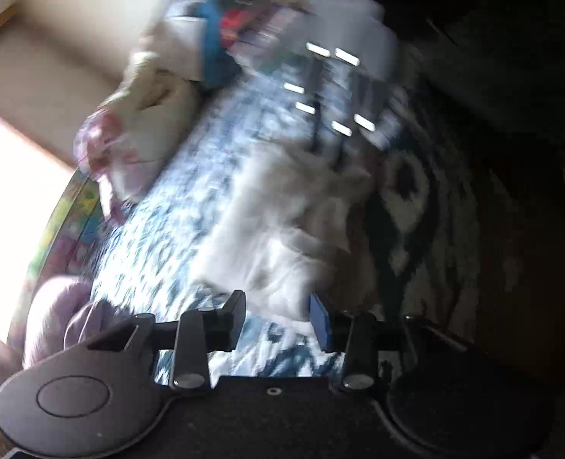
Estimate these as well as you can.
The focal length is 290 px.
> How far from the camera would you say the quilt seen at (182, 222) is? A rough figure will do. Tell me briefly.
Close to 55 centimetres.
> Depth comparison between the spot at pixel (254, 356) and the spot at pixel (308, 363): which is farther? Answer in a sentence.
It's the spot at pixel (254, 356).
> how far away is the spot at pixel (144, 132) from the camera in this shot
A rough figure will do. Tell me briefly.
Depth: 96 centimetres.
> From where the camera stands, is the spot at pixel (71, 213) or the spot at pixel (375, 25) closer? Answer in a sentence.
Pretty sure it's the spot at pixel (375, 25).
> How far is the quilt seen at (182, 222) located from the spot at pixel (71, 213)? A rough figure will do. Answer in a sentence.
My estimate is 149 centimetres.
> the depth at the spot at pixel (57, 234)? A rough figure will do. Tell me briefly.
Close to 140 centimetres.
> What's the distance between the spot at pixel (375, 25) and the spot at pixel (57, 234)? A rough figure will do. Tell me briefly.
Estimated: 195 centimetres.
